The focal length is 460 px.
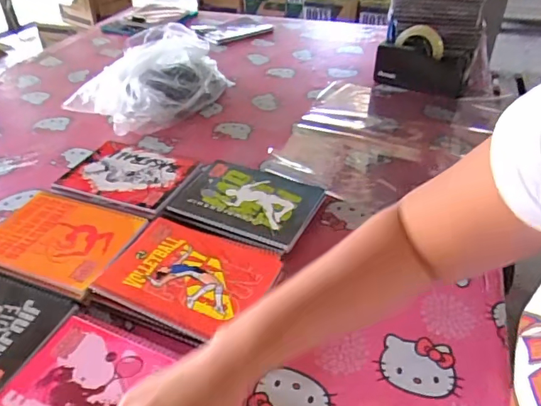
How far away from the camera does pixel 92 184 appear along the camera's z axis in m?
0.720

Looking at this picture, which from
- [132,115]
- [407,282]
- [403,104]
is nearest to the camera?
[407,282]

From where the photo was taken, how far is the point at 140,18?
1.424 metres

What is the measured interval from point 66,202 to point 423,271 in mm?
532

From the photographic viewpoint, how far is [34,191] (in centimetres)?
76.0

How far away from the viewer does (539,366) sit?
0.247 meters

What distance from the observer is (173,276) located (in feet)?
1.870

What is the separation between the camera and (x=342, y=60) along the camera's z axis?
1.245 m

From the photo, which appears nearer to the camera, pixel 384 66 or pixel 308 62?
pixel 384 66

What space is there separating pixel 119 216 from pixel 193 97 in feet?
1.321

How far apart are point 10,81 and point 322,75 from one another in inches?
30.93

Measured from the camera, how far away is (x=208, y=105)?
3.302ft

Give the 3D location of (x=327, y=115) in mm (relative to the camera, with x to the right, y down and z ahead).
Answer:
(120, -185, 978)

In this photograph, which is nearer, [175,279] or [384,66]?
[175,279]

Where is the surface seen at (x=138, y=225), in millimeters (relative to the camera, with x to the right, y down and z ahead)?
(-190, 32, 648)

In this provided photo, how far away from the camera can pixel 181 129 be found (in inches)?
35.83

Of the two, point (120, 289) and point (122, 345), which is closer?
point (122, 345)

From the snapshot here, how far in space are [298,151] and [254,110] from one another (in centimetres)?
21.9

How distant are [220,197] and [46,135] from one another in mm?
457

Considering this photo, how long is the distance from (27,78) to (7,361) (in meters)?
0.885

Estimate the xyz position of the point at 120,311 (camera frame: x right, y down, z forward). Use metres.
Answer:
(-0.181, 0.131, 0.544)

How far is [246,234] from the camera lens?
0.639 m

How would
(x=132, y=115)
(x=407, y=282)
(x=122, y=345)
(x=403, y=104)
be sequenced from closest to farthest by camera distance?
(x=407, y=282) → (x=122, y=345) → (x=132, y=115) → (x=403, y=104)
